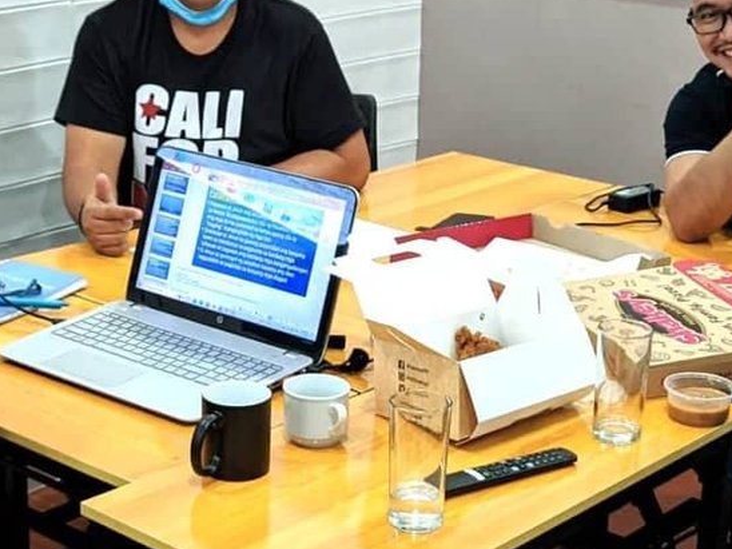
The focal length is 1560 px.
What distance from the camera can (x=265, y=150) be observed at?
10.9 ft

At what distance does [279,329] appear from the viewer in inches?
93.3

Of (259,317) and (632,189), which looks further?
(632,189)

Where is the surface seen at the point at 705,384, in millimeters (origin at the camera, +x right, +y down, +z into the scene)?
(493, 159, 2228)

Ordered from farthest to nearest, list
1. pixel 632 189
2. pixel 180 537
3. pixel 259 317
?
pixel 632 189
pixel 259 317
pixel 180 537

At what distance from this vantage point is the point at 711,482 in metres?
2.33

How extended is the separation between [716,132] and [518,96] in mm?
1196

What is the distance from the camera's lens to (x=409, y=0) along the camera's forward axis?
4446 millimetres

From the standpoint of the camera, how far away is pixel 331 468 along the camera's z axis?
2024mm

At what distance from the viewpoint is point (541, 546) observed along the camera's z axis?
1.97 meters

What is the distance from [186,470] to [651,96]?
2368mm

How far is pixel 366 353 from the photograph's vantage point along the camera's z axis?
240cm

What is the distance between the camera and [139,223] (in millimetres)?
2796

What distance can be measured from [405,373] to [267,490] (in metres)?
0.25

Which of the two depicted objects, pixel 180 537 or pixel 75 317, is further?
pixel 75 317

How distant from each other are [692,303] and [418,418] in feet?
1.97

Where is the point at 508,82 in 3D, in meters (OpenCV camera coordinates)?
(0.40, -0.54, 4.34)

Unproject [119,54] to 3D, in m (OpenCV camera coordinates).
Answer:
(-0.51, -0.45, 3.25)

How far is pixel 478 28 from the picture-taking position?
14.4ft

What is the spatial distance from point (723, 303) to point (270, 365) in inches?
28.8

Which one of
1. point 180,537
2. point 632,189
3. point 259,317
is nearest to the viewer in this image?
point 180,537

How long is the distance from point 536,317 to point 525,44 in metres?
2.26

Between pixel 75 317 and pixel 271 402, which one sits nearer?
pixel 271 402
